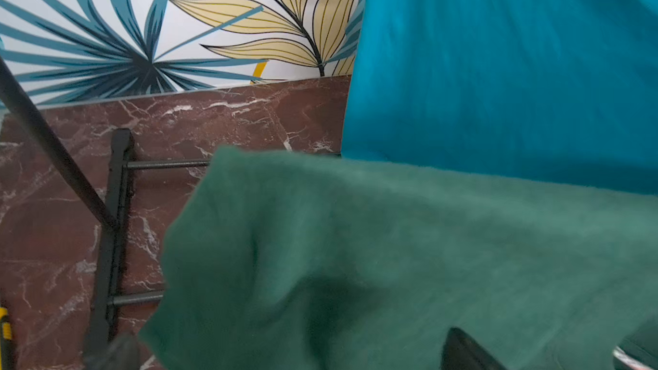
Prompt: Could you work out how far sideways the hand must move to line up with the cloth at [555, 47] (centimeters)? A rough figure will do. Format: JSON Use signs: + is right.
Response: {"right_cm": 19}

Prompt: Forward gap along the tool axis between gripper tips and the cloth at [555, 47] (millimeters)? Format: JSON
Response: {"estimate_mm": 184}

